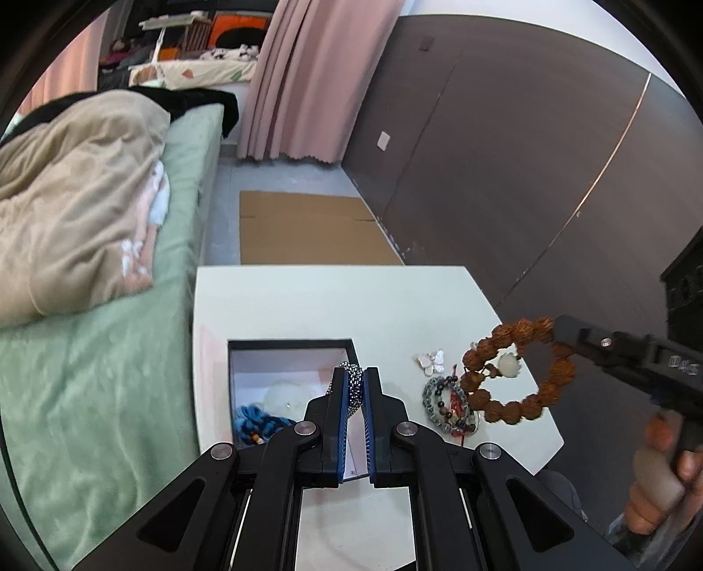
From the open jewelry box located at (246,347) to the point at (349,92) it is 1607 mm.
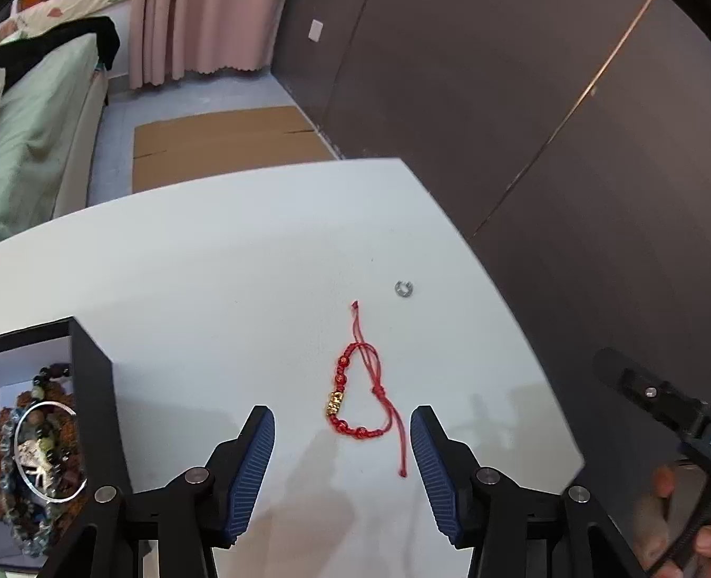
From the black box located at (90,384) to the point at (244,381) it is 90 mm.
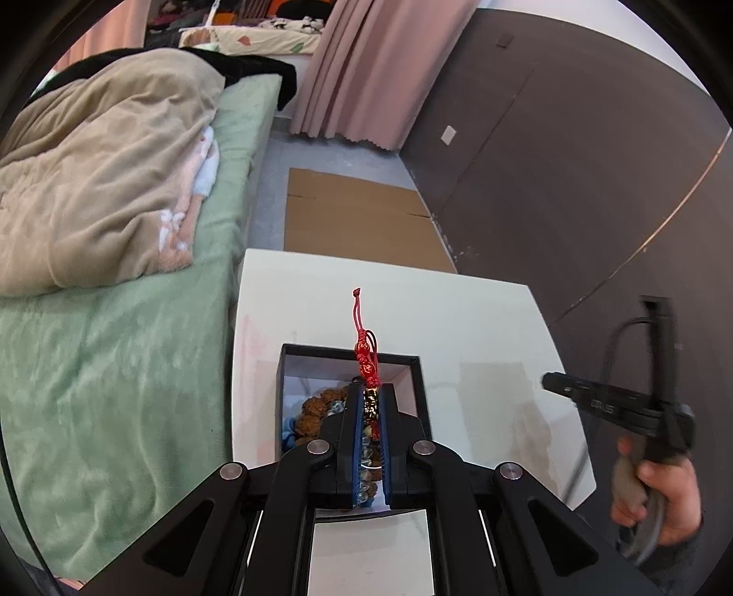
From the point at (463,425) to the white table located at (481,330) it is 133 mm.
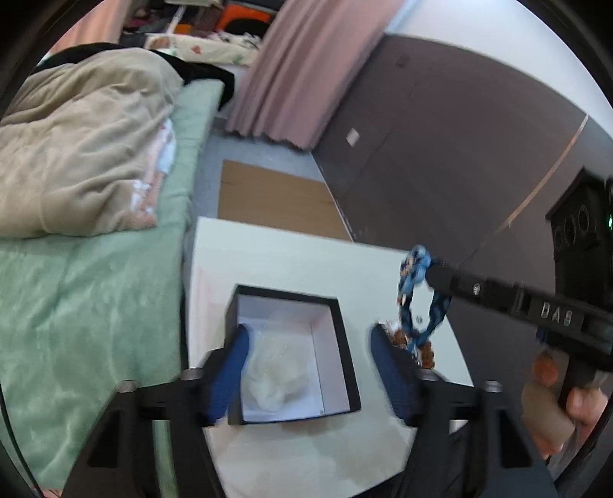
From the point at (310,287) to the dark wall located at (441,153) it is 856 mm.
